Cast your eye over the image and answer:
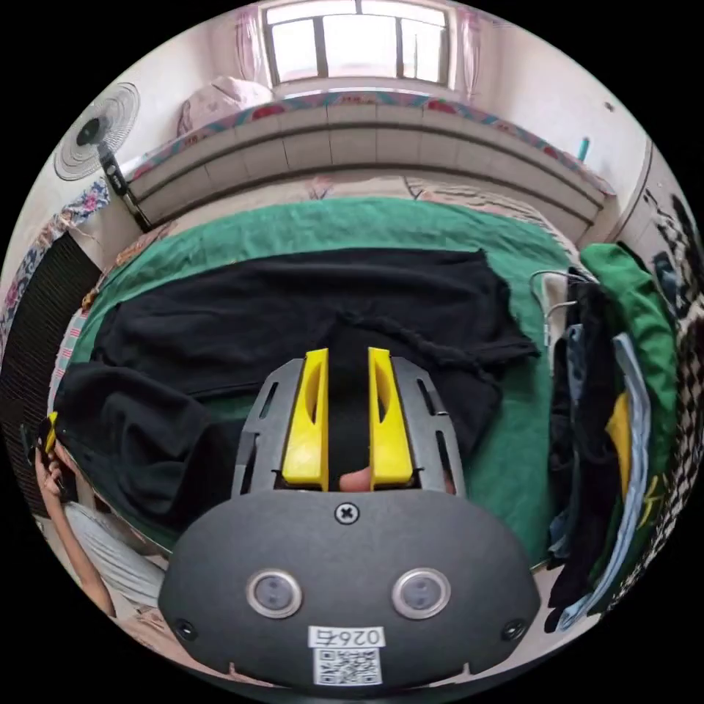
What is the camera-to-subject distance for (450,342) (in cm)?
32.6

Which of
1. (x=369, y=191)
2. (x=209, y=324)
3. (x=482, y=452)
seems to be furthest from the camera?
(x=369, y=191)

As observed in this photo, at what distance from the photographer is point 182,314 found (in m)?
0.387

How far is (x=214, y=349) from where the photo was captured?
34.5 centimetres

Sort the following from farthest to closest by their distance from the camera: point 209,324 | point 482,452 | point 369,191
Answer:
point 369,191 > point 209,324 > point 482,452

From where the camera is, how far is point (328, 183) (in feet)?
2.134

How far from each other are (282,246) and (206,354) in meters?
0.318

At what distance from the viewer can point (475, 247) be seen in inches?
17.35

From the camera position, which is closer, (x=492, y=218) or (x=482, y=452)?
(x=482, y=452)

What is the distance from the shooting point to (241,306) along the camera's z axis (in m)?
0.382

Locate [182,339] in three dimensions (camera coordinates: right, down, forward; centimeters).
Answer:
(-37.0, -4.4, 35.6)

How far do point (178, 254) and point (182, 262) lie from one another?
64mm

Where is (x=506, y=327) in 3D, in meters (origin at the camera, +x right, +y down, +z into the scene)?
(0.290, -0.062, 0.334)

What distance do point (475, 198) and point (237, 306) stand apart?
35.92 inches

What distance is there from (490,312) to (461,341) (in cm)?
9.7

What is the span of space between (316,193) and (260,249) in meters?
0.360

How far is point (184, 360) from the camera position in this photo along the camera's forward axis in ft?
1.108

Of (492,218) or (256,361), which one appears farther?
(492,218)

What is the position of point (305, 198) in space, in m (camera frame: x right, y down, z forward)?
(-0.176, -0.573, 0.602)

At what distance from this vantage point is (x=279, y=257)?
437 mm

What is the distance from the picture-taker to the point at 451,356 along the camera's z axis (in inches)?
11.70

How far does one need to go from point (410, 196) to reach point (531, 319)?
56.1 centimetres
